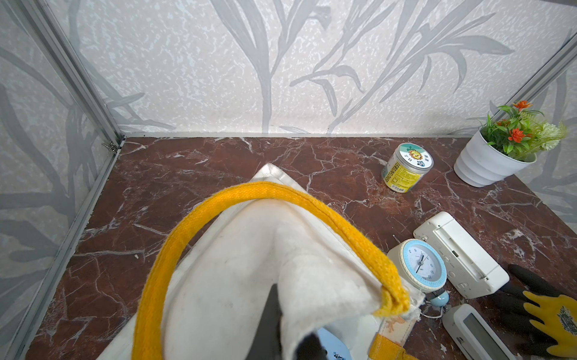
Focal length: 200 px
1. Tell me the distance from the viewpoint to point (346,113). Roughly is fine.
approx. 61 cm
2. Tell me the distance from the viewpoint to point (360,73). Roughly is fine.
approx. 52 cm
3. Tell me the distance from the viewpoint to point (477,267). Roughly is fine.
approx. 34 cm
4. Tell me the distance from the viewpoint to point (95,51). Roughly is fine.
approx. 39 cm
